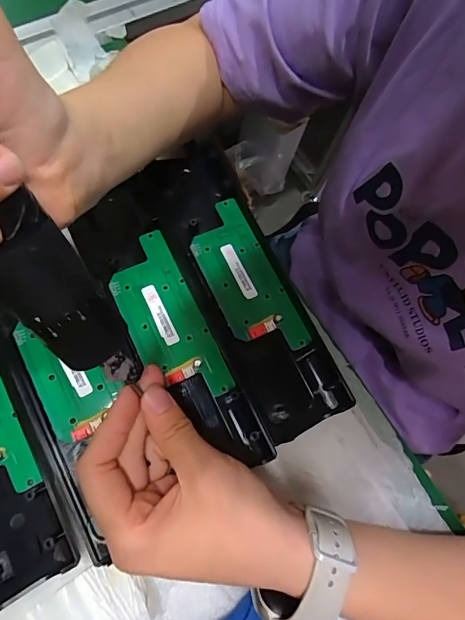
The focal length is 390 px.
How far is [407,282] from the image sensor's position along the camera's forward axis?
0.962 feet

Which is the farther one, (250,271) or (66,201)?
(250,271)

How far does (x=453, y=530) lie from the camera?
0.943ft

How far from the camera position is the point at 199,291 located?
311mm

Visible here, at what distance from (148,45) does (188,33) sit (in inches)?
1.50

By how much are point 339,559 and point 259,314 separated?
0.168m

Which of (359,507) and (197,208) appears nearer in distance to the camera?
(359,507)

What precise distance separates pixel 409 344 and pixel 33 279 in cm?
26.2

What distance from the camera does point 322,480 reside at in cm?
28.4

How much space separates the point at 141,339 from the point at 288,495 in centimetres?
15.4

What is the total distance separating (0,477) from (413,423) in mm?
391

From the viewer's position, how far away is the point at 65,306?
0.156 m

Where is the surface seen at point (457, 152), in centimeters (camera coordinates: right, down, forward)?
(12.6, -8.8, 21.8)

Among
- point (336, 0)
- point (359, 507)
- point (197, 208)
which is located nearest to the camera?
point (336, 0)

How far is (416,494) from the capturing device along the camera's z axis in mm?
292

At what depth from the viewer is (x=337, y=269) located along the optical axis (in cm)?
35.6

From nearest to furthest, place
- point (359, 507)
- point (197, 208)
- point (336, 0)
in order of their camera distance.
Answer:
point (336, 0) → point (359, 507) → point (197, 208)

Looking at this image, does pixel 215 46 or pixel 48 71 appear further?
pixel 48 71

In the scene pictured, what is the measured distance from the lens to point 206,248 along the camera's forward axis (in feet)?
1.035

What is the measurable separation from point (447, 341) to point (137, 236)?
0.792 feet

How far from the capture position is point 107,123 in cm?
19.5

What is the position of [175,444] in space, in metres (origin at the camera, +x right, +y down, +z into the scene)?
(-0.029, 0.068, 0.198)

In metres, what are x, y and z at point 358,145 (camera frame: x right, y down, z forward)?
(0.091, -0.119, 0.283)
